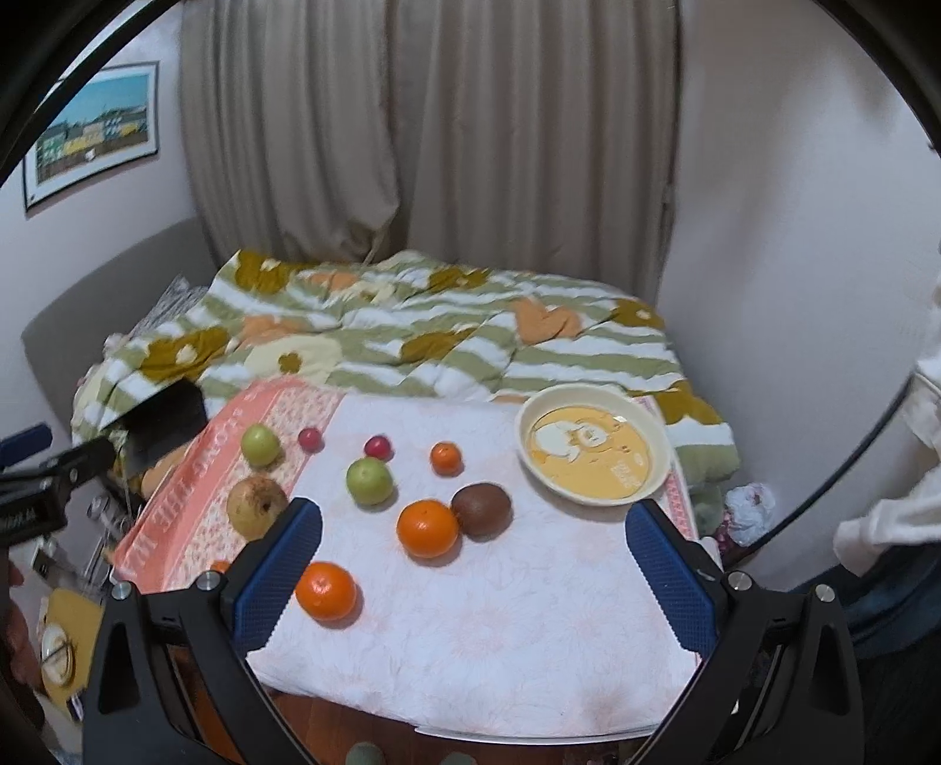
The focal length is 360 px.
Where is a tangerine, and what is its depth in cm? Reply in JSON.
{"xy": [426, 527], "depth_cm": 31.4}
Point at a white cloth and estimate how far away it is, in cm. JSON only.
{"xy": [544, 631], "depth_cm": 27.7}
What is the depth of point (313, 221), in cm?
128.3
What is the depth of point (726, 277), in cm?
83.7
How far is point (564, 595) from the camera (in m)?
0.303
